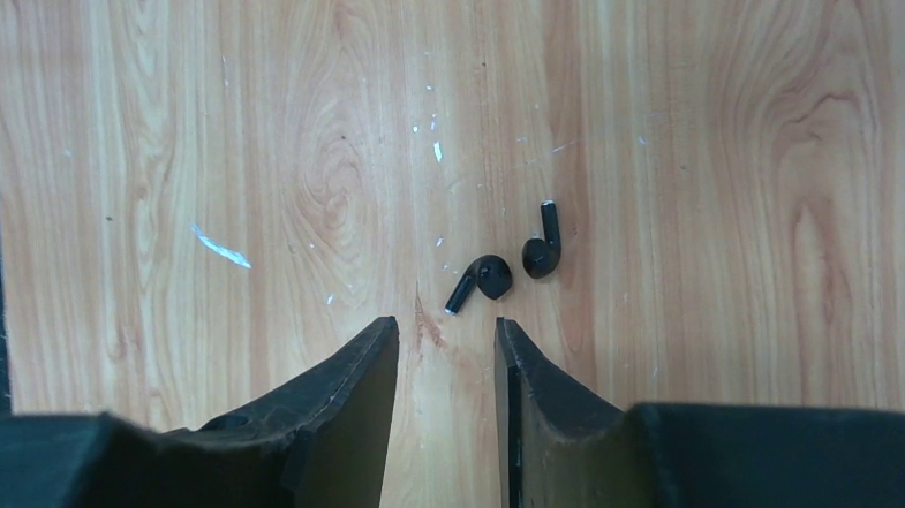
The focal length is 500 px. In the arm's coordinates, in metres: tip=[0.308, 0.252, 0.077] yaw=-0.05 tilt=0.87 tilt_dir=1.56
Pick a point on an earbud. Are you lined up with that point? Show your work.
Earbud: pixel (487, 275)
Where the gripper would land if it went straight down: (455, 315)
Offset right in the image ≈ 0.013 m
Offset up in the image ≈ 0.016 m
Image right, in the arm's axes = (cos(yaw), sin(yaw)) = (cos(-0.05), sin(-0.05)) = (0.999, -0.050)
Image up, in the arm's axes = (-sin(yaw), cos(yaw)) = (0.050, 0.999)
Move = offset right × image right + offset up × image up = 0.013 × (0.999, -0.050) + 0.016 × (0.050, 0.999) = (0.014, 0.015) m
Target = tip + move = (0.308, 0.252) + (0.014, 0.015) = (0.322, 0.267) m
Distance to move = √(0.014² + 0.015²) = 0.021 m
Lined up (within 0.02 m)? 0.021 ≥ 0.02, so no
